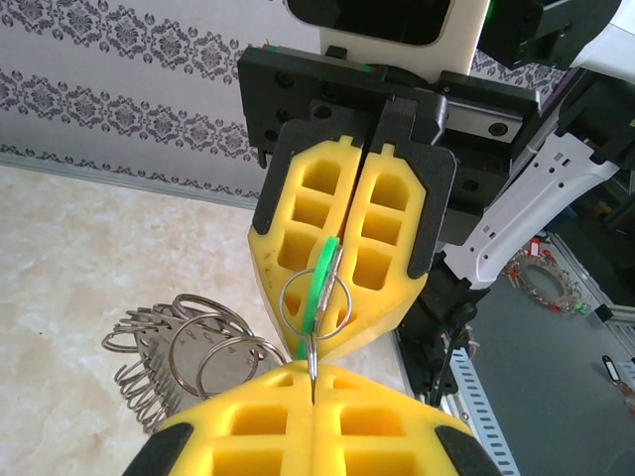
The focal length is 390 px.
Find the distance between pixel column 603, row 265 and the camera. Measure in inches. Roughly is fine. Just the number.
111

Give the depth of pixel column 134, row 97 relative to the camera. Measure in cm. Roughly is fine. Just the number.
62

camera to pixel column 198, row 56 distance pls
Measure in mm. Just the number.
585

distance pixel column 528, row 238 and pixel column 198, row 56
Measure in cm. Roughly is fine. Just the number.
52

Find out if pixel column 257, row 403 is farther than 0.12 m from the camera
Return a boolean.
False

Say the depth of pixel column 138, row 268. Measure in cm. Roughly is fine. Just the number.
52

